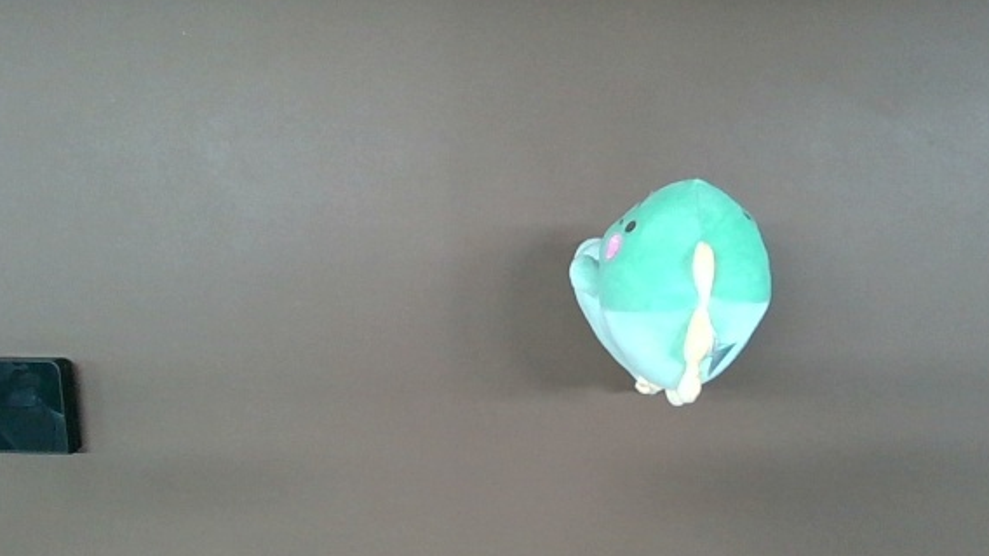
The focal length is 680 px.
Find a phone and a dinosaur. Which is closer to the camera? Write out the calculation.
Phone: pixel (30, 405), depth: about 57.7 cm
Dinosaur: pixel (674, 286), depth: about 37.7 cm
Compare the depths: 37.7 < 57.7
Answer: dinosaur
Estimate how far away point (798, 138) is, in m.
0.531
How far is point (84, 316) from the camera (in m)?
0.577
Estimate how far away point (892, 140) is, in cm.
52.8
